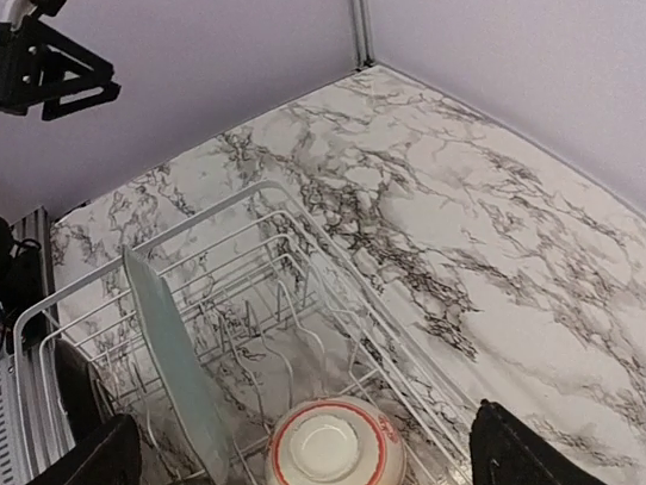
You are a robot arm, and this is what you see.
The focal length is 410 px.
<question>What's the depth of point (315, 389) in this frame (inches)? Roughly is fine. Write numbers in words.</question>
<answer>fifteen inches</answer>
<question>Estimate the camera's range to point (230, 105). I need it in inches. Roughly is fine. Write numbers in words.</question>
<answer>twenty-nine inches</answer>
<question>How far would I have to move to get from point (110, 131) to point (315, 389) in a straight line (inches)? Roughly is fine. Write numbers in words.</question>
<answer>twenty-two inches</answer>
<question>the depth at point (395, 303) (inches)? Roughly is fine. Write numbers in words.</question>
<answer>seventeen inches</answer>
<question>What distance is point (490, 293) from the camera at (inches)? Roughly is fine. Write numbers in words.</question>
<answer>sixteen inches</answer>
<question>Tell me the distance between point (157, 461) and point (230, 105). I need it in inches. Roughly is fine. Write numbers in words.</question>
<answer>twenty-five inches</answer>
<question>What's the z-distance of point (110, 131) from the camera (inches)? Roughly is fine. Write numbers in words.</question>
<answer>twenty-five inches</answer>
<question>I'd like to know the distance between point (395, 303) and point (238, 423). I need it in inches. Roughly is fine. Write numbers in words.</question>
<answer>eight inches</answer>
